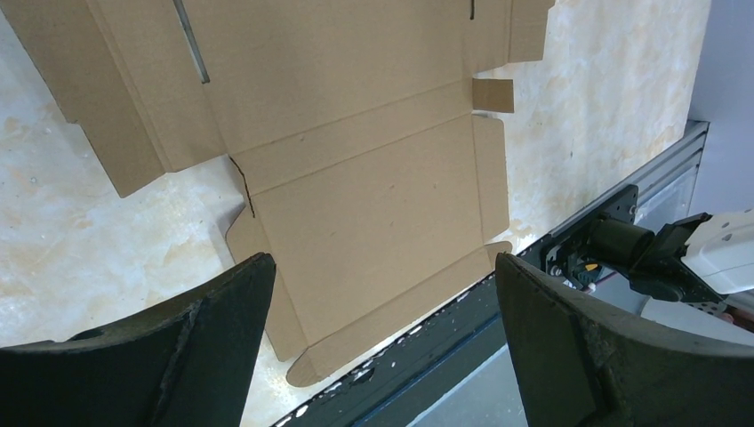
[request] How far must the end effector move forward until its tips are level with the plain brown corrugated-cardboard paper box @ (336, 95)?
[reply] Roughly 0.139 meters.
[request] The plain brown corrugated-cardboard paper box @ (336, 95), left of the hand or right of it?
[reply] Going by the photo, left.
